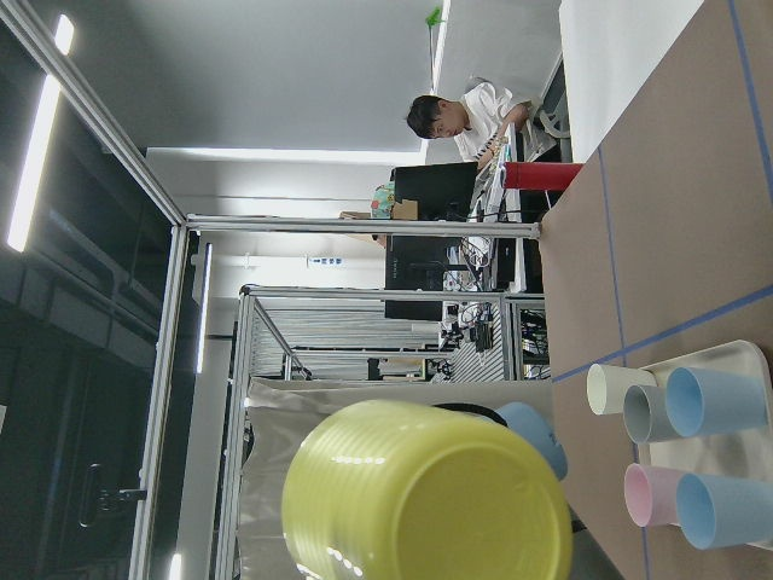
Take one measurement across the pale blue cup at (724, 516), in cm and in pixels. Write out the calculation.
Physical size: about 6.7 cm
Opposite edges: (724, 477), (724, 545)
Size in pixels = 545 - 477 = 68 px
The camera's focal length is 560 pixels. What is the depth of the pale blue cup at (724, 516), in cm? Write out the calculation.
Distance = focal length * physical size / size in pixels = 560 * 6.7 / 68 = 55.2 cm
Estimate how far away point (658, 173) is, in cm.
84.2
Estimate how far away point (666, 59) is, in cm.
82.6
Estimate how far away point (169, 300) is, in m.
1.332
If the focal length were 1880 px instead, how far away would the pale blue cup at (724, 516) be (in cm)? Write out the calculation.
Distance = focal length * physical size / size in pixels = 1880 * 6.7 / 68 = 185.2 cm
